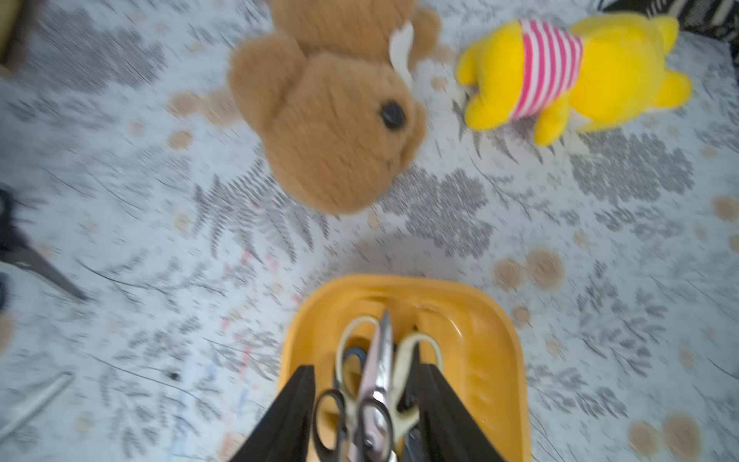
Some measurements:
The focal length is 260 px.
From the look of it, the cream shears seen at 401,371 are 20cm from the camera.
In the comparison between pixel 162,419 and pixel 137,123, the closer to the camera is pixel 162,419.
Looking through the camera, pixel 169,207 is about 25cm away.
Measured from the camera, pixel 574,251 is 27cm away.
Compared with pixel 136,271, pixel 113,44 is farther from the lens by 5cm.
